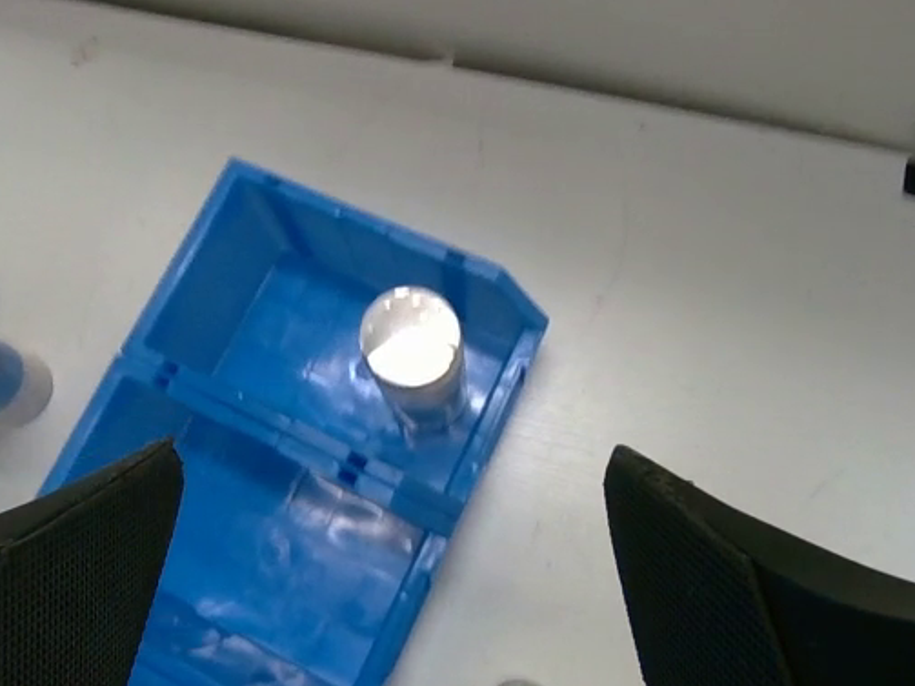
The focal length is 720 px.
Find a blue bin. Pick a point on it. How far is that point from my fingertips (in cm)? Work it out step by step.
Where the fingertips would meet: pixel (390, 461), depth: about 14.9 cm
Blue bin: pixel (321, 508), depth: about 52.9 cm
Ahead = object depth - fingertip depth = 52.9 - 14.9 = 38.0 cm
Right of the fingertips: about -6.8 cm
Down from the fingertips: about 7.7 cm
Total distance = sqrt(ahead^2 + right^2 + down^2) = sqrt(38.0^2 + (-6.8)^2 + 7.7^2) = 39.4 cm
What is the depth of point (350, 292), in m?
0.569
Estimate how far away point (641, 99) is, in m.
0.600
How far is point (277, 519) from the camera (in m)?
0.530
